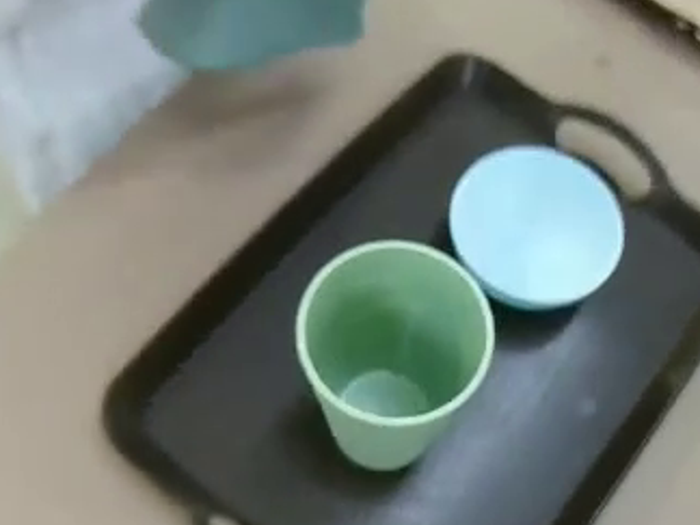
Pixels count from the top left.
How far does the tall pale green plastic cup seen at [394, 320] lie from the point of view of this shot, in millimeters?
Roughly 425 mm from the viewpoint.
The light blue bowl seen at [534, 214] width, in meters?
I'd put it at 0.115 m.
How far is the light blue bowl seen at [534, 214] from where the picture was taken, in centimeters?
I'd estimate 50.6 cm.
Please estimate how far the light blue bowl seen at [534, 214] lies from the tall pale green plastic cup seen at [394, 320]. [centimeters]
It comes to 13.7 cm.
